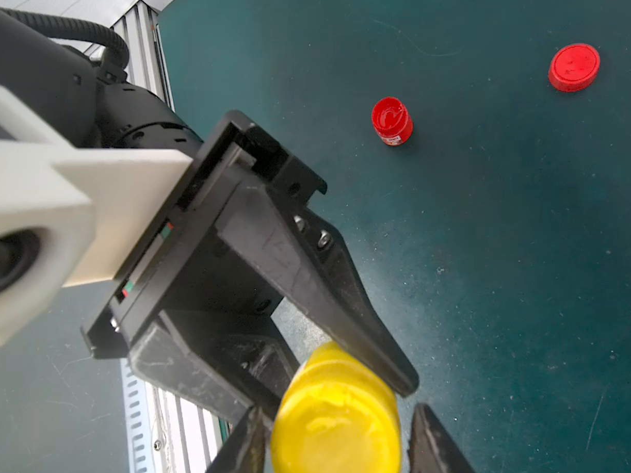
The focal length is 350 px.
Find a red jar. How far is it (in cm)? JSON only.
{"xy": [391, 121], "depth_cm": 31.4}
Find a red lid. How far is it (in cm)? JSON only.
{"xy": [575, 67], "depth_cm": 28.0}
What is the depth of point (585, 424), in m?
0.245
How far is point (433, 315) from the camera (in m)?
0.300
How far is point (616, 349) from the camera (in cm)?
24.6
